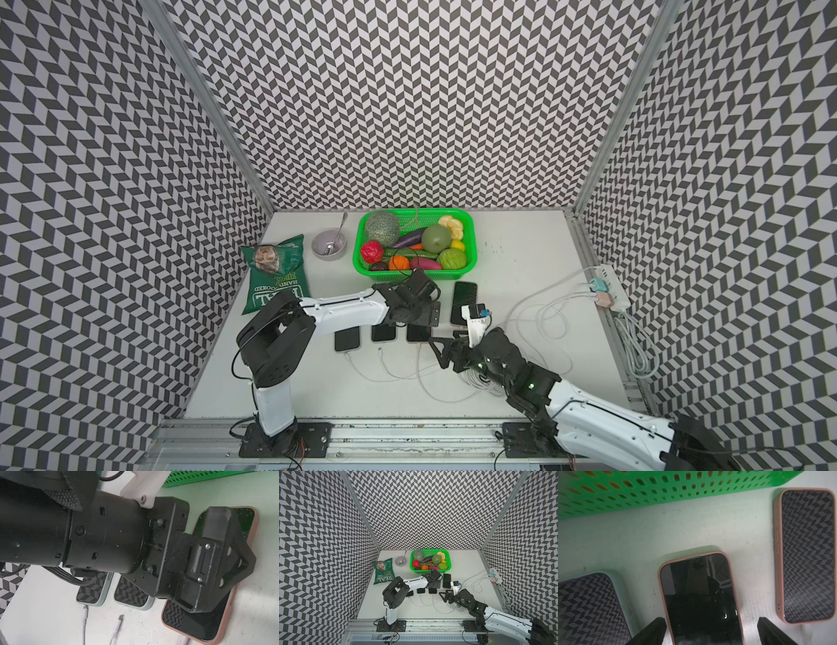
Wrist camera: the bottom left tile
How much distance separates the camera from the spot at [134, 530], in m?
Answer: 0.153 metres
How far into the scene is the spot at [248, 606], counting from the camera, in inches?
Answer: 8.0 inches
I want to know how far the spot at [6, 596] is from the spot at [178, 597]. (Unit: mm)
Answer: 613 millimetres
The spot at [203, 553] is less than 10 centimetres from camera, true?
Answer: no
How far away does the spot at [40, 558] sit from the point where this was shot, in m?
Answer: 0.133 metres
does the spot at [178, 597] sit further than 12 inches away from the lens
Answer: no
